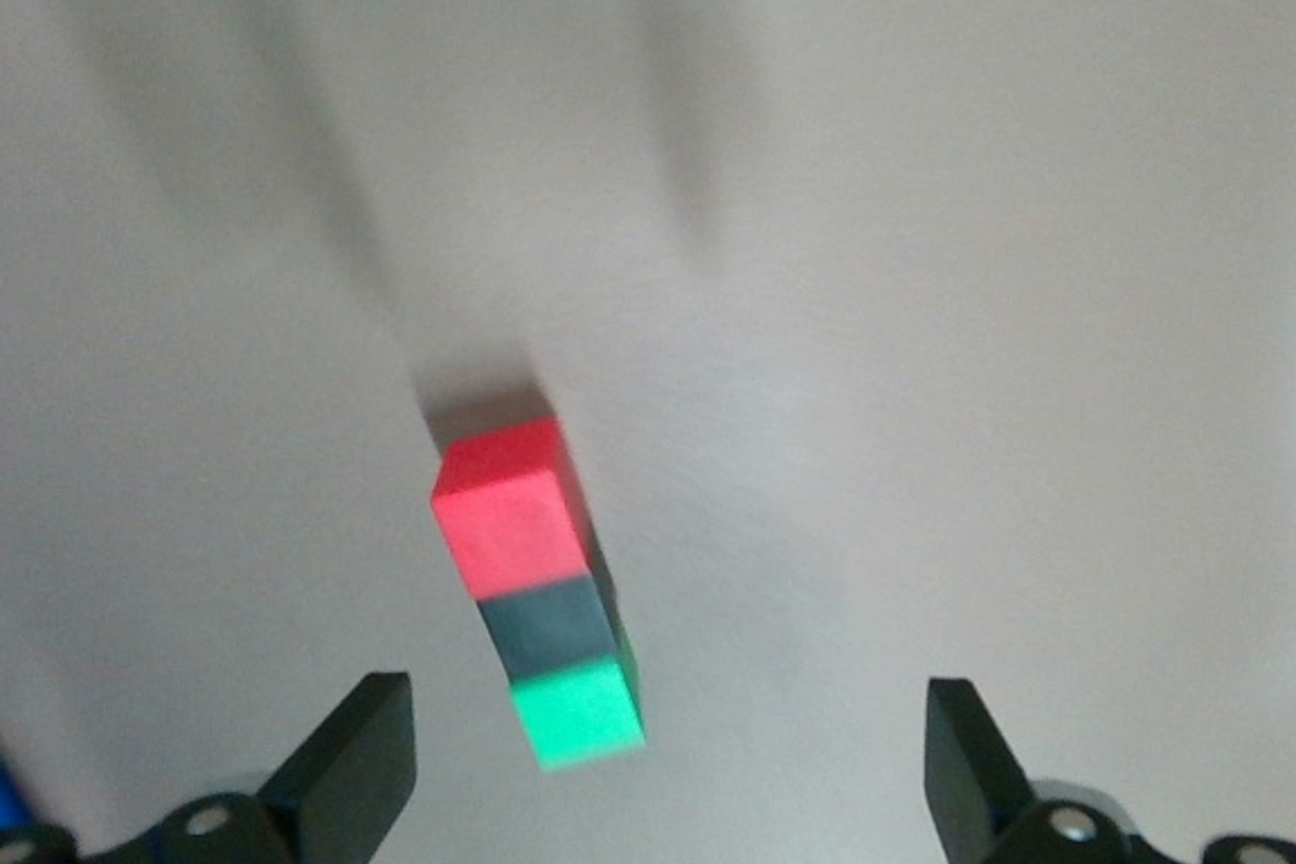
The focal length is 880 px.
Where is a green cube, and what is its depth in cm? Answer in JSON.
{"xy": [577, 709], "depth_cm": 24.9}
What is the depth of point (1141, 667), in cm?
30.7
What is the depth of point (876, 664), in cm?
29.2
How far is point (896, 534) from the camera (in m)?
0.274
